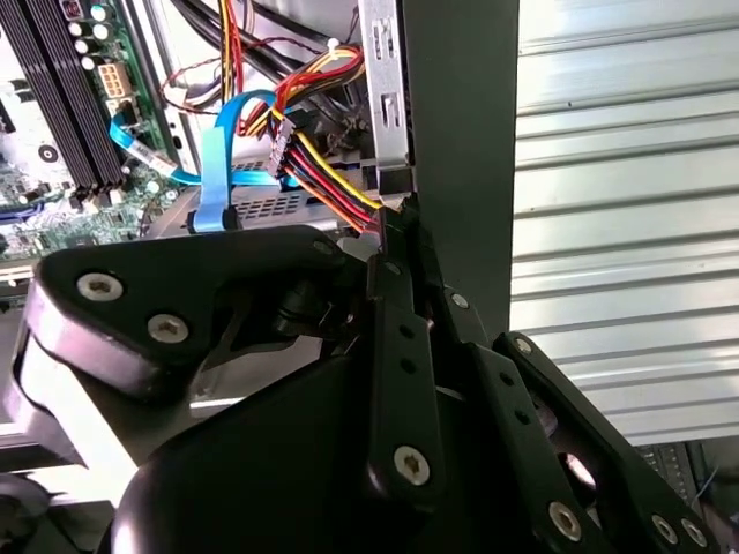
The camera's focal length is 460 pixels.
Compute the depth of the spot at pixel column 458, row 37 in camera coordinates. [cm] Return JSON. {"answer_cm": 14.1}
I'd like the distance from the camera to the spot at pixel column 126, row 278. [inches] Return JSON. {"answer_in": 3.0}
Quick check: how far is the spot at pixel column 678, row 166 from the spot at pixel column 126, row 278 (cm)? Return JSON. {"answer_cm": 39.8}
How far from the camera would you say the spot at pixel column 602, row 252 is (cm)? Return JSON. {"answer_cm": 38.3}
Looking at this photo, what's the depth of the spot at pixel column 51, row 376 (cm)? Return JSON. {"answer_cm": 7.1}
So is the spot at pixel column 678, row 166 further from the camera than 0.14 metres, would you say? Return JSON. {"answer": true}
